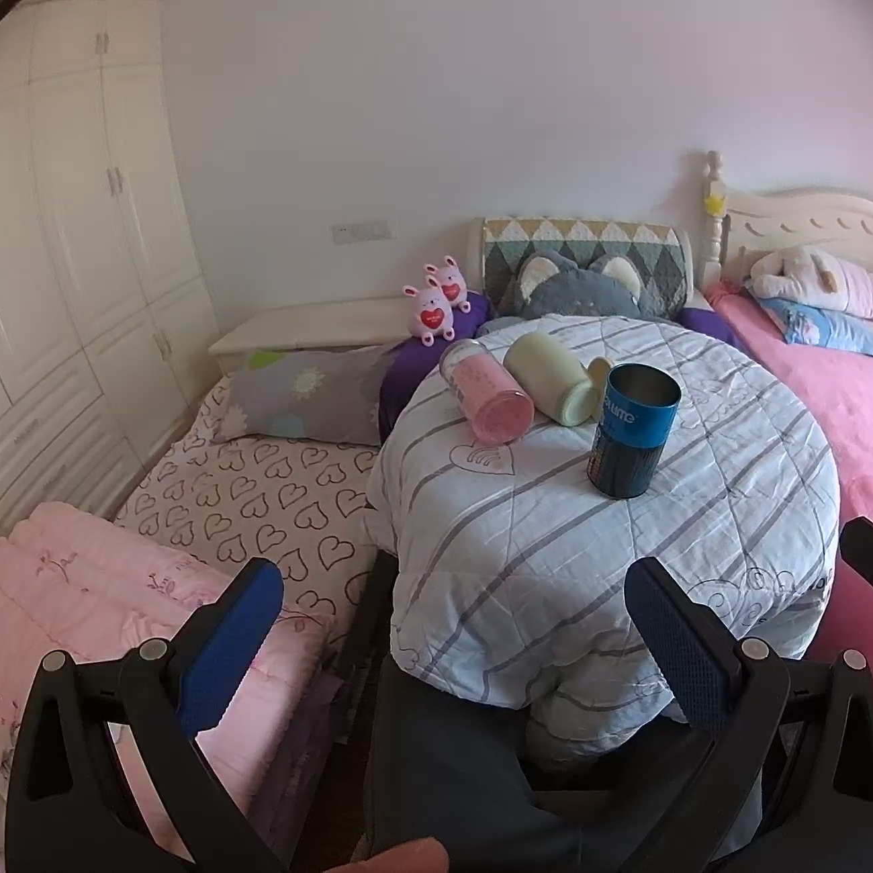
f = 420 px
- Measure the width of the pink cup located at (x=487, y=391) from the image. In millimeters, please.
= 63
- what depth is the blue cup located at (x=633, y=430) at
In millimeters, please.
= 309
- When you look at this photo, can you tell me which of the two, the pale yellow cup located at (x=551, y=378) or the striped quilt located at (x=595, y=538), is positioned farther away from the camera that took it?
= pale yellow cup
